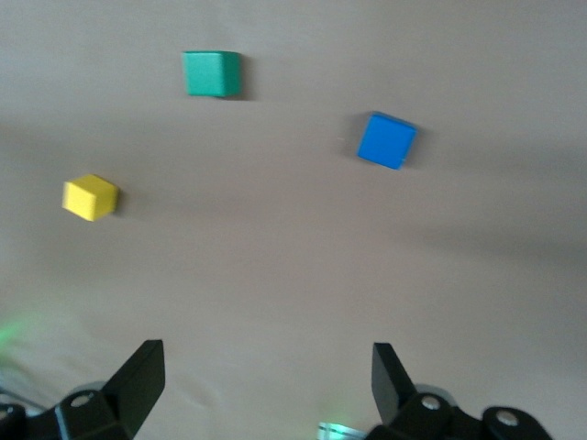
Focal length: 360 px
Q1. To crop away whatever lies beyond the green cube at [213, 71], on the side opposite the blue cube at [388, 137], which edge of the image would you trim, left or right?
A1. Left.

Q2. Pulling the blue cube at [388, 137] to centre it in the picture: is the leading edge its right or left side?
A2. Left.

